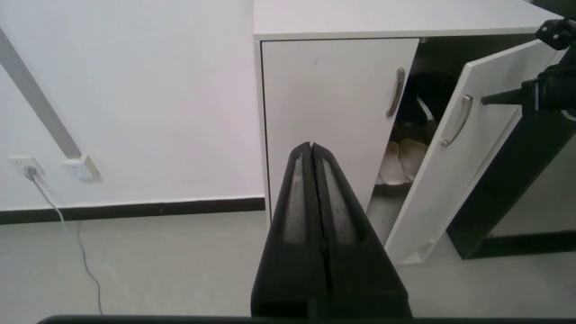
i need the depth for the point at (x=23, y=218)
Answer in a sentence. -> The range from the camera to the point at (x=23, y=218) is 1.143 meters.
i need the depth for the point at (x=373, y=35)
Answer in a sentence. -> The range from the camera to the point at (x=373, y=35) is 0.467 meters.
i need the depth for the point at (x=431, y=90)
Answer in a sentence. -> The range from the camera to the point at (x=431, y=90) is 0.756 meters.
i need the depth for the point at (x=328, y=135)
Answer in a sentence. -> The range from the camera to the point at (x=328, y=135) is 0.603 meters.
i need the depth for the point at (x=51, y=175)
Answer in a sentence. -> The range from the camera to the point at (x=51, y=175) is 1.017 meters.
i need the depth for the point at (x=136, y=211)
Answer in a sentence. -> The range from the camera to the point at (x=136, y=211) is 1.159 meters.
